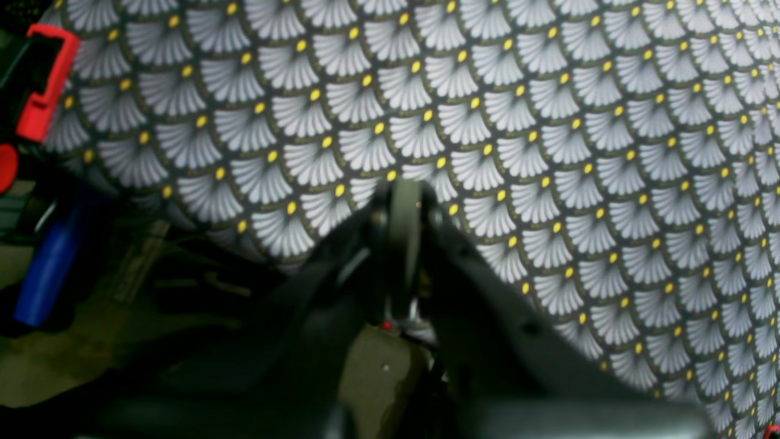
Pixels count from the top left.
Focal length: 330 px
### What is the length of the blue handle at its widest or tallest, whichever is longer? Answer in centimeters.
7.9 cm

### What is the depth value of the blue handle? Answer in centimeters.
17.8 cm

